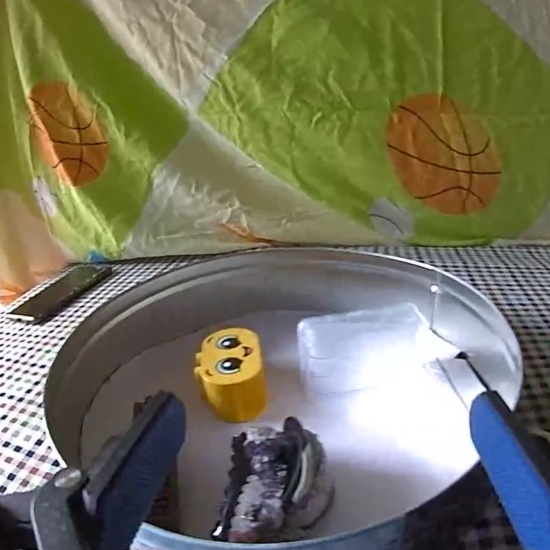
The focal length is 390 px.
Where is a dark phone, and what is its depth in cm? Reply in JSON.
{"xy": [42, 306], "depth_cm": 39.4}
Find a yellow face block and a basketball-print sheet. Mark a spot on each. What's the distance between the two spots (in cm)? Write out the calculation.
Yellow face block: at (227, 364), depth ≈ 23.3 cm
Basketball-print sheet: at (199, 51), depth ≈ 40.6 cm
Difference in the image plane ≈ 35.5 cm
Depth difference = 40.6 - 23.3 = 17.3 cm
Total distance = √(difference in the image plane² + depth difference²) = √(35.5² + 17.3²) = 39.5 cm
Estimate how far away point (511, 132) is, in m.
0.44
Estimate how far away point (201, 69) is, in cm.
41.8
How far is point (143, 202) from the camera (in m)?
0.49
